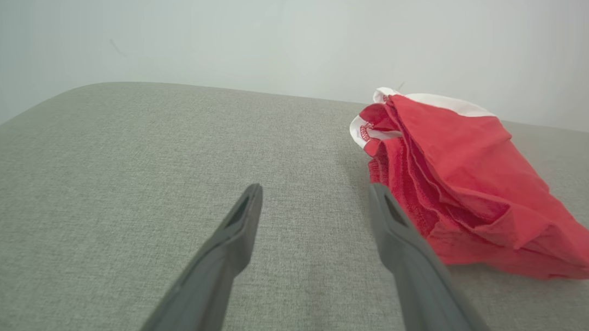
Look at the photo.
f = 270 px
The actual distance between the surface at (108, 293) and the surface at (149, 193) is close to 0.082 metres.
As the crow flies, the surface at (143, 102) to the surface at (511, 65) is 0.731 metres.
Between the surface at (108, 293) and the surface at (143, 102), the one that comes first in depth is the surface at (108, 293).
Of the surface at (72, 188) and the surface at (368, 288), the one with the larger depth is the surface at (72, 188).
